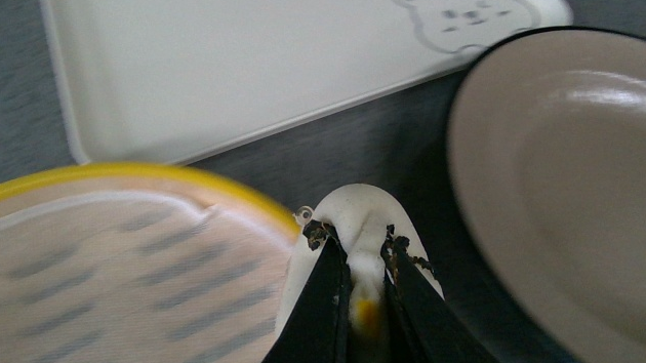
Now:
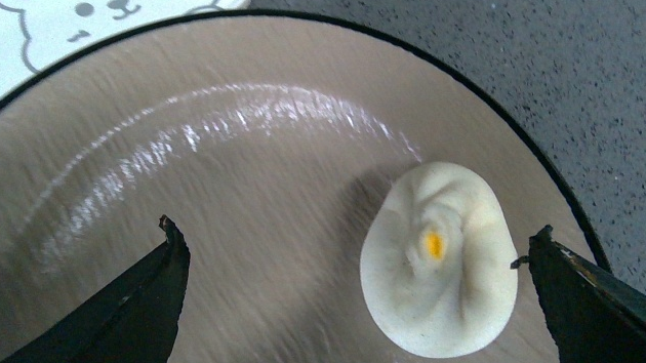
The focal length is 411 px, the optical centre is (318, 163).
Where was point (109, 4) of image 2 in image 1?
[466, 14]
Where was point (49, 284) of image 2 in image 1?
[504, 153]
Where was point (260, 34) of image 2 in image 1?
[622, 48]
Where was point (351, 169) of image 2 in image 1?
out of view
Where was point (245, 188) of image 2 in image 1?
[599, 135]
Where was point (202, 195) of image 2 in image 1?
[574, 133]
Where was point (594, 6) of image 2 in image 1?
out of view
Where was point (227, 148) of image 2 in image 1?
[587, 110]
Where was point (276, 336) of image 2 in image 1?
[630, 216]
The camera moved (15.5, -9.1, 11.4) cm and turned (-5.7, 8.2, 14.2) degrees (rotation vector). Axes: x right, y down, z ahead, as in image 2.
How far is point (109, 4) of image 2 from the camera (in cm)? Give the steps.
Match in image 1: (466, 14)
Lens distortion: small
Without the rotation = (466, 14) rotated by (5.7, -8.2, -14.2) degrees = (362, -53)
Shift in x = 362 − 109 = 253 px
Pixels from centre = 362 − 318 = 44 px
Depth = (focal length × move right − pixels from centre × move ahead) ÷ shift = (411 × 15.5 − 44 × 11.4) ÷ 253 = (6370.5 − 501.6) ÷ 253 = 5868.9 ÷ 253 = 23.2 cm
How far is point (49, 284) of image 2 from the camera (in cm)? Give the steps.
Match in image 1: (504, 153)
Lens distortion: small
Without the rotation = (504, 153) rotated by (5.7, -8.2, -14.2) degrees = (427, 77)
Shift in x = 427 − 49 = 378 px
Pixels from centre = 427 − 318 = 109 px
Depth = (focal length × move right − pixels from centre × move ahead) ÷ shift = (411 × 15.5 − 109 × 11.4) ÷ 378 = (6370.5 − 1242.6) ÷ 378 = 5127.9 ÷ 378 = 13.6 cm
